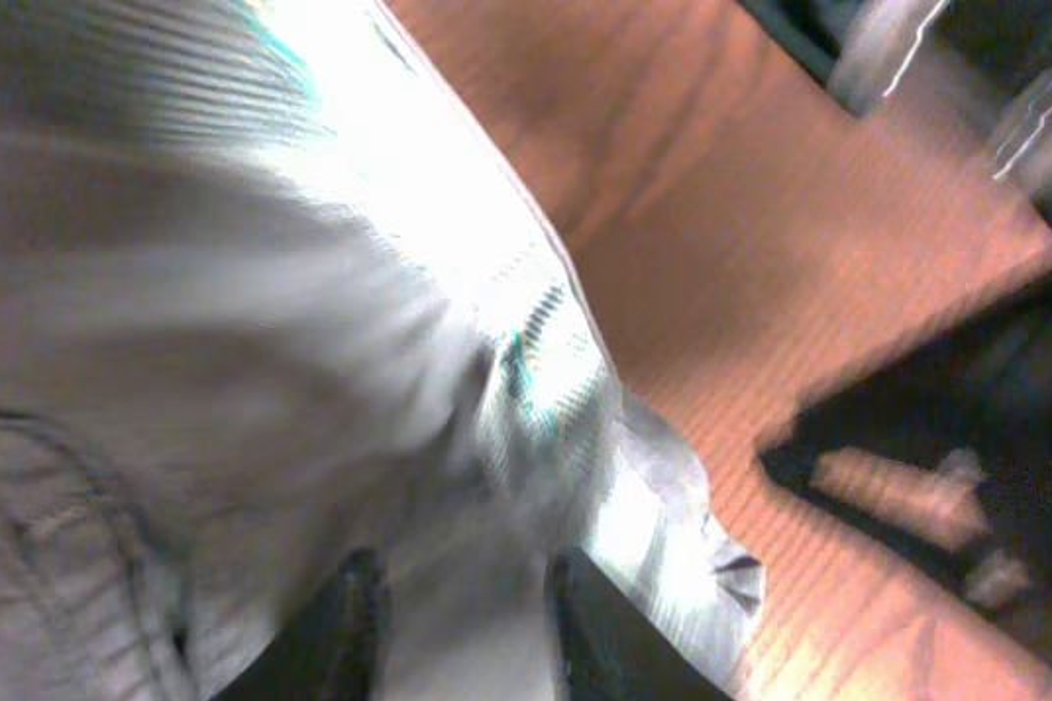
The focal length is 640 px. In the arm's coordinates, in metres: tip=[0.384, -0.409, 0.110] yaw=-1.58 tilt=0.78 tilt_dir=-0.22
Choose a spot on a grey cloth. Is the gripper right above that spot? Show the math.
Grey cloth: at (220, 356)
Going straight down, the gripper lands at: (392, 567)
Offset right in the image ~ -0.059 m
Offset up in the image ~ 0.064 m
Image right, in the arm's axes = (cos(yaw), sin(yaw)) = (cos(-1.58), sin(-1.58)) = (-0.009, -1.000)
Image up, in the arm's axes = (-sin(yaw), cos(yaw)) = (1.000, -0.009)
Move = offset right * image right + offset up * image up = -0.059 * (-0.009, -1.000) + 0.064 * (1.000, -0.009) = (0.065, 0.058) m
Goal = tip + move = (0.384, -0.409) + (0.065, 0.058) = (0.449, -0.351) m
Distance to move = sqrt(0.065**2 + 0.058**2) = 0.087 m
Lined up (within 0.02 m)? 0.087 >= 0.02, so no
